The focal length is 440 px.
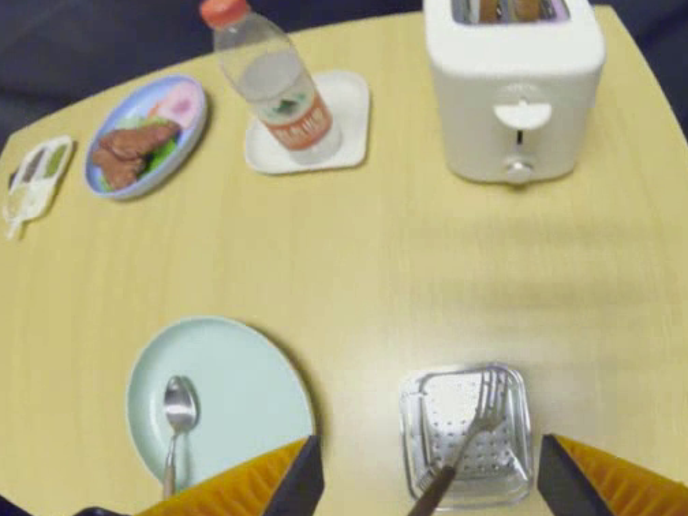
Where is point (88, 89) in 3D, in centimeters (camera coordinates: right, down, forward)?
(-54.8, -38.2, 72.1)

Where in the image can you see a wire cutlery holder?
(466, 437)

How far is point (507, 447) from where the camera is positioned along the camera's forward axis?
0.290m

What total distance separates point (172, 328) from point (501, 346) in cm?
29.5

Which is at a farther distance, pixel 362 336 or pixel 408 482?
pixel 362 336

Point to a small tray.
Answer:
[37,178]

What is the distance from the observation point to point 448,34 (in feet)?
0.831

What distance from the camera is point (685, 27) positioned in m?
0.459

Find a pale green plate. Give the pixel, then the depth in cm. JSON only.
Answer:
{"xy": [231, 391], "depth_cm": 37.4}

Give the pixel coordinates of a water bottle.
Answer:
[276,83]

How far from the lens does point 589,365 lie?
0.299 m

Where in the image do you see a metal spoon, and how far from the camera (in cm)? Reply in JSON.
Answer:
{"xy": [179, 419], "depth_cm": 36.6}

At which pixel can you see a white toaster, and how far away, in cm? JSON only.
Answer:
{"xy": [512, 79], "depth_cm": 23.8}

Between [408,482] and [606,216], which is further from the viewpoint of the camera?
[606,216]

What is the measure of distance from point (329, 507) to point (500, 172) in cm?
35.6

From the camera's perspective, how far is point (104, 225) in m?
0.508

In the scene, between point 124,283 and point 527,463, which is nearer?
point 527,463

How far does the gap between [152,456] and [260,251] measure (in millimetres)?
260

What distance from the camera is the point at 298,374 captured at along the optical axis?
367mm

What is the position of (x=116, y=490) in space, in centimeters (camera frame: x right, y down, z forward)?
(-27.4, 29.0, 37.3)

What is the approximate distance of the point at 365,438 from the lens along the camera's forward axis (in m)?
0.330

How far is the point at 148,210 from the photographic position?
493 millimetres

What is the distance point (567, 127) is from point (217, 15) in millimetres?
268
